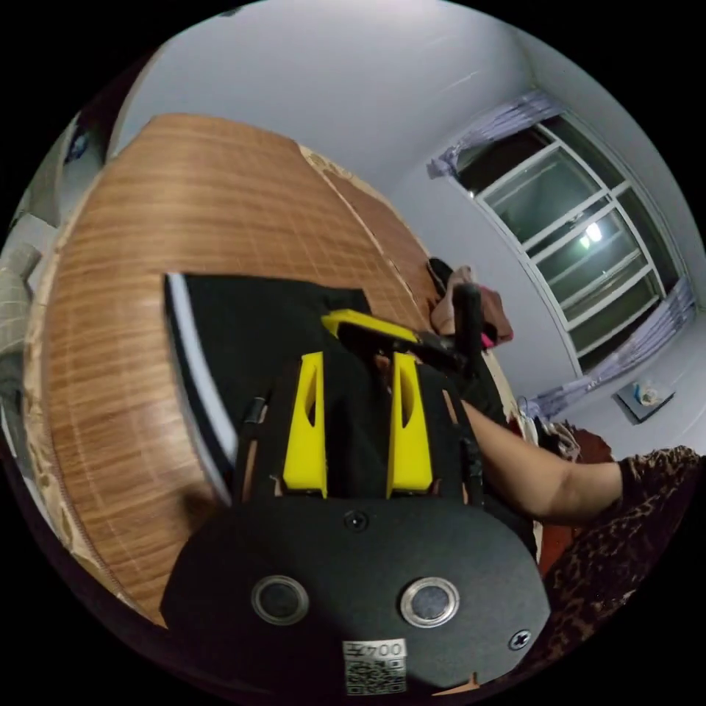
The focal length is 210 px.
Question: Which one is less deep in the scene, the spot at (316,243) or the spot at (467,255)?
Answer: The spot at (316,243)

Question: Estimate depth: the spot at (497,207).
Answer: About 1.65 m

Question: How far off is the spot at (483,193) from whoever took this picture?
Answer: About 1.65 m

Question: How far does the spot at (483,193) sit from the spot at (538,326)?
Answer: About 1.64 m

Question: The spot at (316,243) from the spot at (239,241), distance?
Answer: About 0.21 m

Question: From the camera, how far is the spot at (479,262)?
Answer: About 1.87 m

